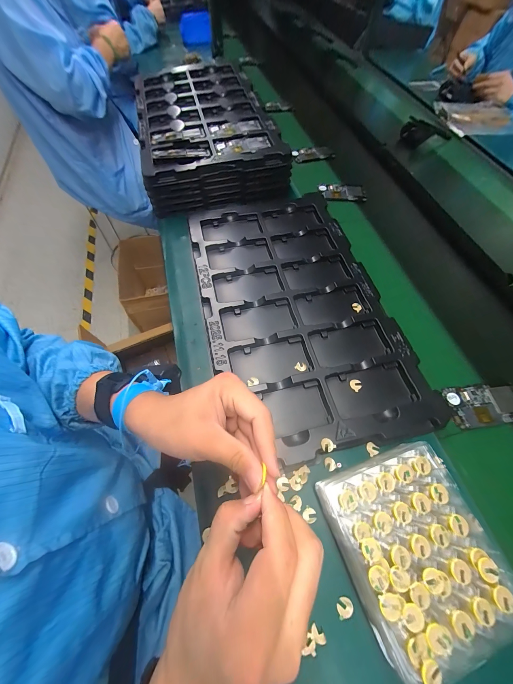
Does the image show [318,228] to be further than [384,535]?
Yes

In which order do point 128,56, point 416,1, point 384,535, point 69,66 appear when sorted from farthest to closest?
1. point 416,1
2. point 128,56
3. point 69,66
4. point 384,535

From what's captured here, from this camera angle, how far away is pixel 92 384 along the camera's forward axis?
11.45 inches

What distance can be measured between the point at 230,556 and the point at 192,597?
33mm

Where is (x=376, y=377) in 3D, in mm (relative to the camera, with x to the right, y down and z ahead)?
(198, 59, 416)

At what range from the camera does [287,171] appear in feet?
1.944

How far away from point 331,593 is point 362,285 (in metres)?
0.474

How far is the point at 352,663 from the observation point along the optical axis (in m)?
0.266

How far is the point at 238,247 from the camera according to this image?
0.550 m

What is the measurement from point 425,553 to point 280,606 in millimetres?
215

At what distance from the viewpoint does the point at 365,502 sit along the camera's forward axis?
0.936ft

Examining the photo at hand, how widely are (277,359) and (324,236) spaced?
0.318 metres

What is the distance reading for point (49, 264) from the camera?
136.2 cm

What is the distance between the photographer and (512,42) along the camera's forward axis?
978 mm

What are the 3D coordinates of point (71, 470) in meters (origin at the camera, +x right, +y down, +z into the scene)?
(-0.182, 0.126, 0.247)

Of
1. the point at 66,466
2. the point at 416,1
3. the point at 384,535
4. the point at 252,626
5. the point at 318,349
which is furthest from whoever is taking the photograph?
the point at 416,1

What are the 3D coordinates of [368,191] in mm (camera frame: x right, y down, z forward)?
(330, -444, 742)

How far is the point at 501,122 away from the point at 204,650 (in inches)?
63.49

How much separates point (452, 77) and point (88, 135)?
1393 millimetres

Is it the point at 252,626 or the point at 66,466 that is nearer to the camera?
the point at 252,626

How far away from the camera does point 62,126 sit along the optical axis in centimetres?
79.4

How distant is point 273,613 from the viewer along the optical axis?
139 mm
